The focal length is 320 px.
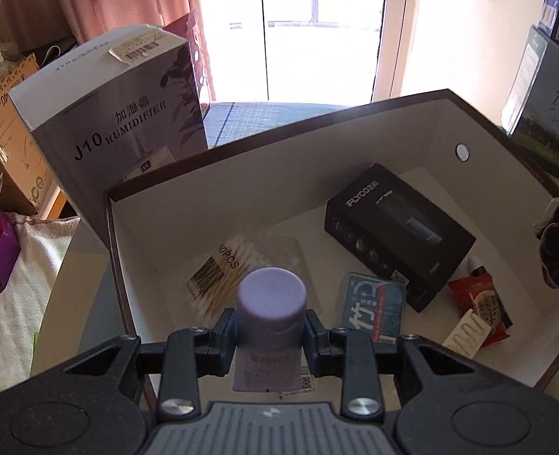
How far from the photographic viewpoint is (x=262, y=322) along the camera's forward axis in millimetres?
113

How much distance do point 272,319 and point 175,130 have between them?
195 millimetres

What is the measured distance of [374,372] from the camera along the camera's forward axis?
2.88 inches

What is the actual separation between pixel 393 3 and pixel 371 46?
26.0 cm

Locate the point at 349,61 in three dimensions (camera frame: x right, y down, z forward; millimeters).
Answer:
(347, -816, 1384)

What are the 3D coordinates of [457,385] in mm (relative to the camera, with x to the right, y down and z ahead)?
(43, 37, 60)

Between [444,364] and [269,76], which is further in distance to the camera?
[269,76]

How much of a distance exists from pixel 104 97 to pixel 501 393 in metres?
0.244

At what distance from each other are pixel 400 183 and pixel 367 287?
11.3 centimetres

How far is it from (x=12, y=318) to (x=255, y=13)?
1420mm

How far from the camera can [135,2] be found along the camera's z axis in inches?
36.24

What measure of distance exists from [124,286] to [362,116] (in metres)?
0.225

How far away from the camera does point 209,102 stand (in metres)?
0.446

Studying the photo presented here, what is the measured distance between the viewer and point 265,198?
0.908 feet

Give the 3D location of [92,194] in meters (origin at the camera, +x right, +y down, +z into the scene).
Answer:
(-0.140, -0.026, 0.208)

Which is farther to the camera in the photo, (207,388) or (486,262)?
(486,262)

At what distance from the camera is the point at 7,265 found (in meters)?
0.587

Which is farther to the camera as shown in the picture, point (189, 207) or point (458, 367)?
point (189, 207)

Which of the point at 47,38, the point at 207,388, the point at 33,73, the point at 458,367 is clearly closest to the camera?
the point at 458,367

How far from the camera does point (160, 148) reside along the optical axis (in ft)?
0.793

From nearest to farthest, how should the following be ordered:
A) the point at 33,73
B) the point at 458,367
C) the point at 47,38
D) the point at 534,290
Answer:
the point at 458,367 < the point at 534,290 < the point at 33,73 < the point at 47,38

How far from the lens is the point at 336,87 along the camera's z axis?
1510mm

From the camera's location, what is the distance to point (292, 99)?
5.148ft
